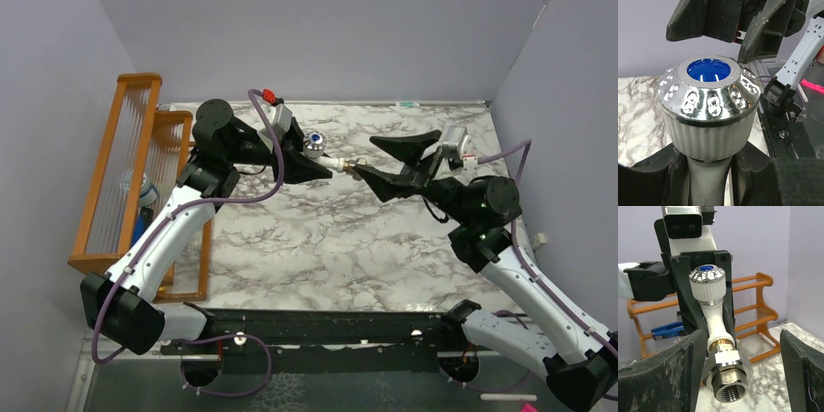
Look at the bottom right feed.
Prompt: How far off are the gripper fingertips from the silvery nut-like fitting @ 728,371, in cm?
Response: 3.0cm

